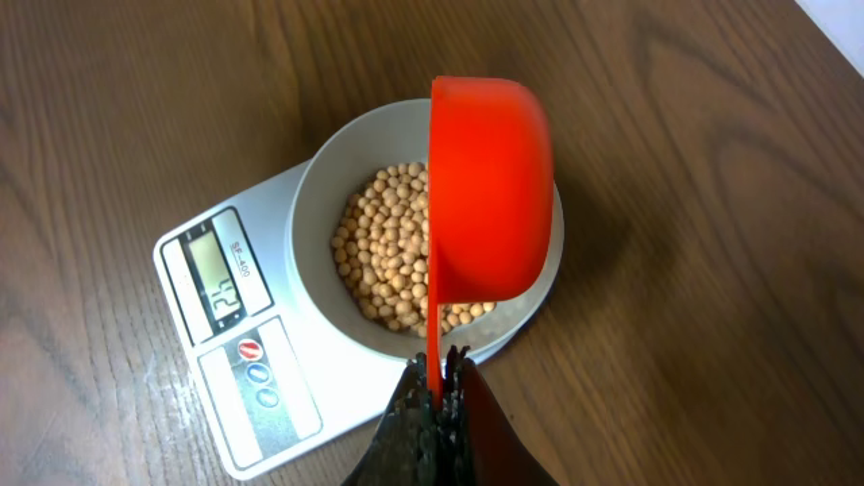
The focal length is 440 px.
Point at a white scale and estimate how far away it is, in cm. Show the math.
Pixel: (292, 384)
Edge pixels: (214, 207), (327, 440)
Apparent size = √((327 − 214)² + (440 − 207)²) = 259 px
True size ≈ 15.2 cm
Distance = focal length × true size ÷ apparent size = 440 × 15.2 ÷ 259 = 25.8 cm
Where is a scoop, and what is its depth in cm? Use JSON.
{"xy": [490, 146], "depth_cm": 9.2}
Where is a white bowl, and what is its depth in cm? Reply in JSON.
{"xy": [382, 141], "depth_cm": 21.8}
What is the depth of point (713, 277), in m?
0.263
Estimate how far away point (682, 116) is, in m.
0.288
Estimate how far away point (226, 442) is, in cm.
23.9
